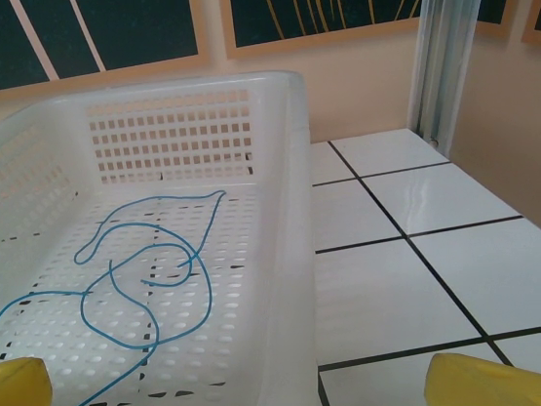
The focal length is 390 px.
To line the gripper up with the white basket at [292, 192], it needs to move 2.5 centimeters to the right.
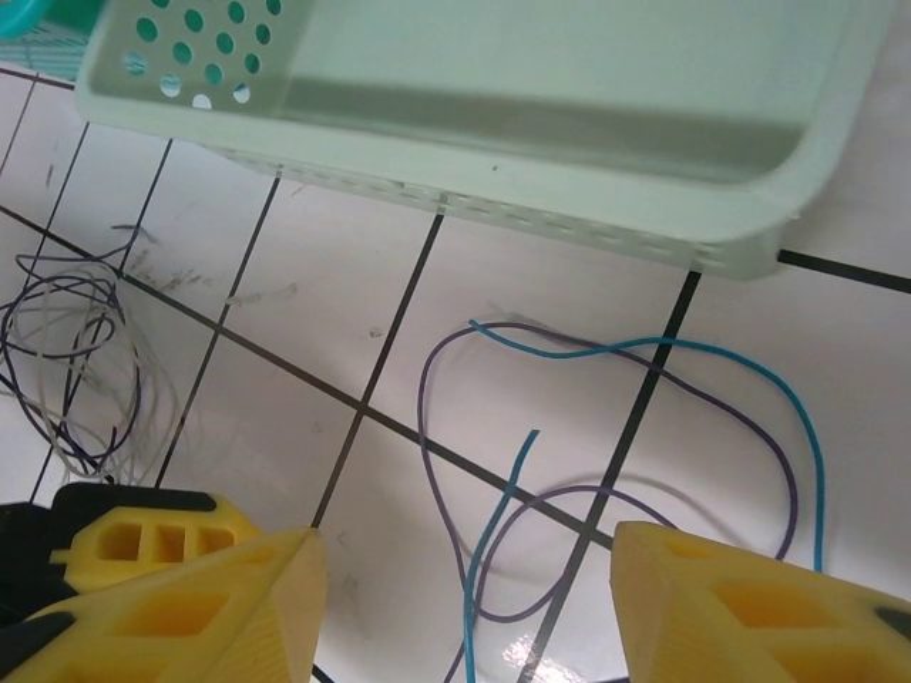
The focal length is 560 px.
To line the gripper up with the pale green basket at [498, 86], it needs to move 1.5 centimeters to the right.
